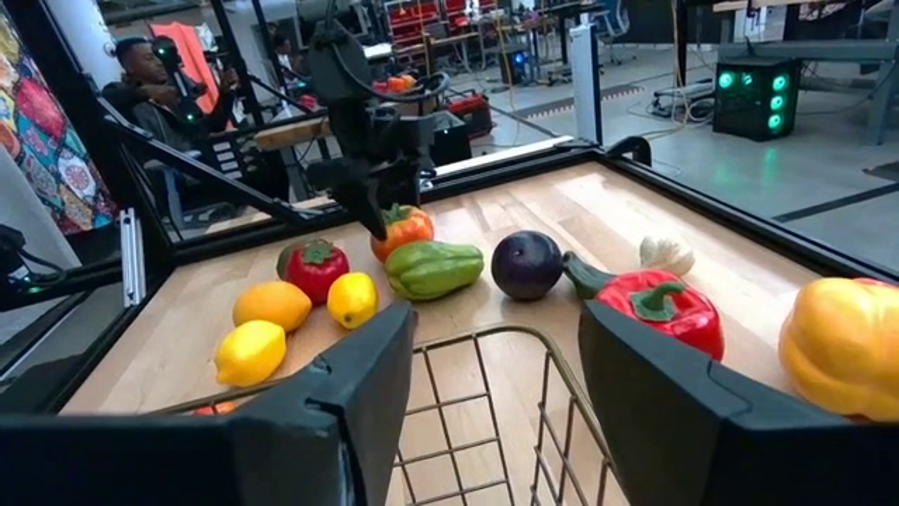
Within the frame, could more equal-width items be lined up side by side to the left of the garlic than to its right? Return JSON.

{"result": "yes"}

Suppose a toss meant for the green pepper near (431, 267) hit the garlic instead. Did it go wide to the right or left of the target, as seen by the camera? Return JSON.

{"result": "right"}

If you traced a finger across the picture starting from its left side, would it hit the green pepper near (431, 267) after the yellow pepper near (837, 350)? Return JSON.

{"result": "no"}

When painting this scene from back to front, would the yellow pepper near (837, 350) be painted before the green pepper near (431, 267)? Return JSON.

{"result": "no"}

